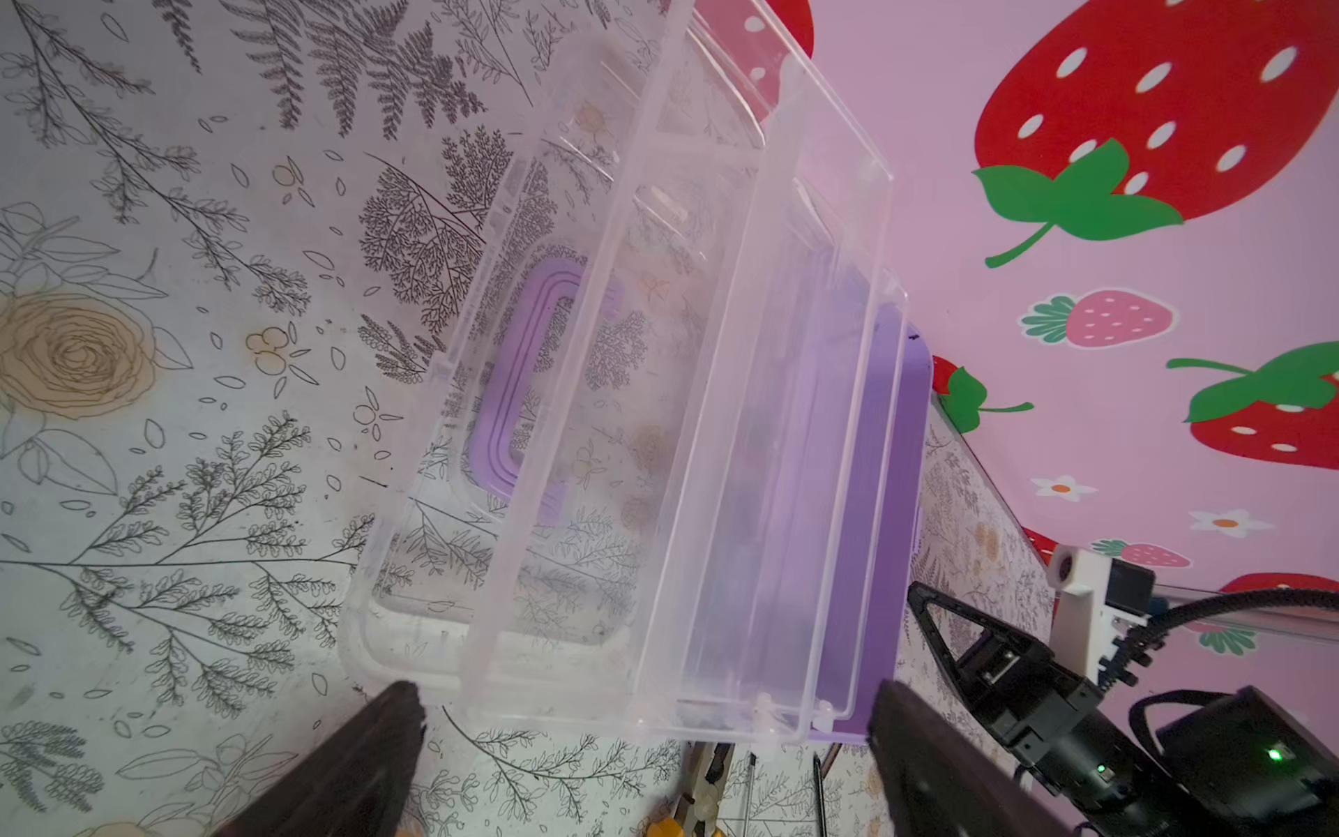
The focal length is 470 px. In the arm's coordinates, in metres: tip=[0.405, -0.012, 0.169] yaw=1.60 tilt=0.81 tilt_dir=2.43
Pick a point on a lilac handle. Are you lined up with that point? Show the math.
Lilac handle: pixel (555, 277)
Where the gripper would land if it went straight down: (448, 584)
Offset right in the image ≈ 0.048 m
Offset up in the image ≈ 0.152 m
Image right, in the arm's axes = (cos(yaw), sin(yaw)) = (cos(1.60), sin(1.60)) = (-0.029, 1.000)
Image up, in the arm's axes = (-sin(yaw), cos(yaw)) = (-1.000, -0.029)
Move = offset right · image right + offset up · image up = 0.048 · (-0.029, 1.000) + 0.152 · (-1.000, -0.029) = (-0.153, 0.044) m
Goal = tip + move = (0.405, -0.012) + (-0.153, 0.044) = (0.252, 0.032) m
Length of the move = √((-0.153)² + 0.044²) = 0.159 m
Lined up (within 0.02 m)? 0.159 ≥ 0.02, so no
